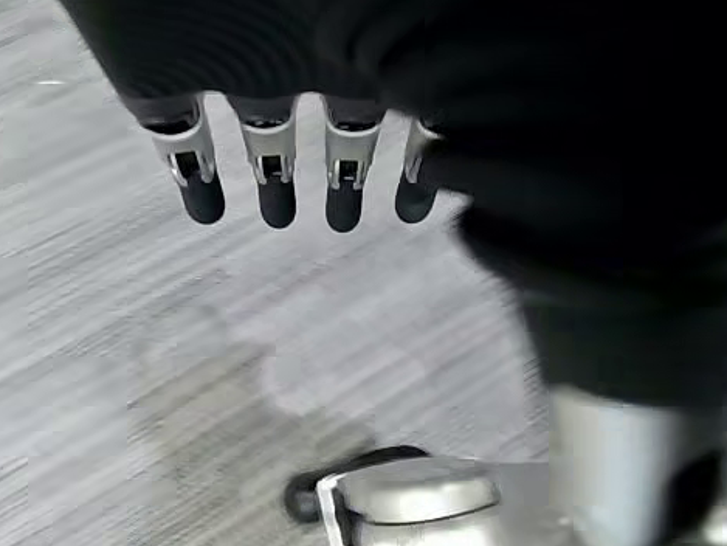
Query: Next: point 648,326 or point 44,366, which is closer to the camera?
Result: Point 648,326.
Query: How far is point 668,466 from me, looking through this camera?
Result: About 12.0 centimeters.
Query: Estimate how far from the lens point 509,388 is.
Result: About 62.1 centimeters.
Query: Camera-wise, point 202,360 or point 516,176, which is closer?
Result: Point 516,176.
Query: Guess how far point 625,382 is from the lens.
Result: About 11.0 centimeters.
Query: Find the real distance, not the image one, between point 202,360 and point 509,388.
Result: About 39.1 centimeters.
